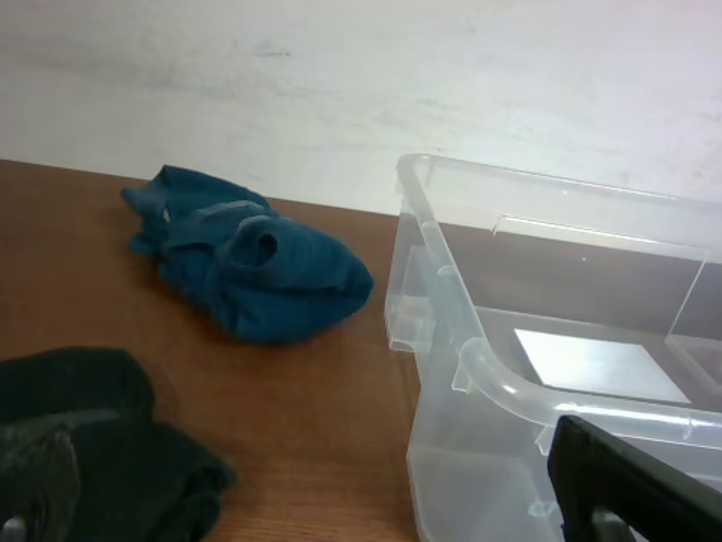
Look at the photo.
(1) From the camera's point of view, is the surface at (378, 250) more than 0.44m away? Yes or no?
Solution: Yes.
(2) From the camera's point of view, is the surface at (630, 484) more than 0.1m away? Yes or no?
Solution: No.
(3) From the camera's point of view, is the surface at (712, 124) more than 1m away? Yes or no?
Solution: No.
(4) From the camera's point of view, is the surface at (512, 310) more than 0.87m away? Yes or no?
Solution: No.
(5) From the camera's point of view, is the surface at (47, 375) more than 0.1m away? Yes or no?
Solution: Yes.
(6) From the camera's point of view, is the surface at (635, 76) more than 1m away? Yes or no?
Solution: No.
